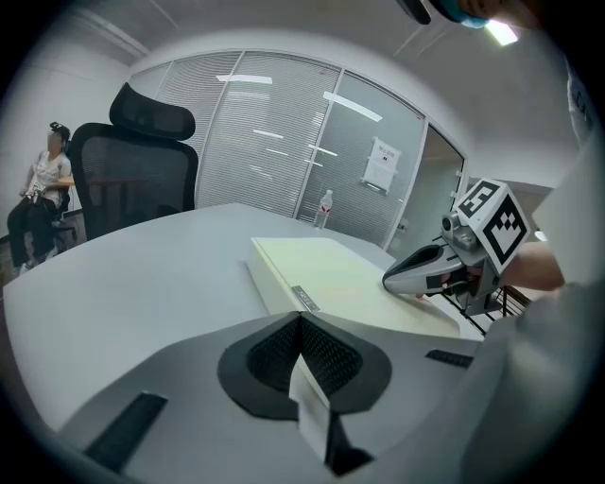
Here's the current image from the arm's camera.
Report the depth value at pixel <372, 322>. I need it in centimetres. Return JSON.
Answer: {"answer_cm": 12.9}
For this image, determine the depth of pixel <304, 216>. I need it in centimetres. Return JSON.
Answer: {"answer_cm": 136.0}
Let me check the distance from pixel <304, 216> to pixel <315, 133>. I need it in centimetres. Return JSON.
Answer: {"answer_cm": 78.5}
In this image, is pixel <315, 133> over 220 cm away from the camera? Return JSON.
Answer: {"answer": false}
